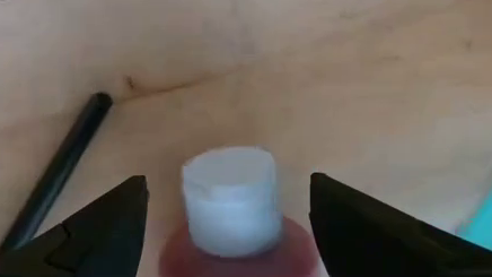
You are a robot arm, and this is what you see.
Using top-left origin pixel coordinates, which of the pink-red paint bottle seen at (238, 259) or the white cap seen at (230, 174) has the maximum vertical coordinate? The pink-red paint bottle.
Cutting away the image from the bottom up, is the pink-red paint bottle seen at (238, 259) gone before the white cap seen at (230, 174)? Yes.
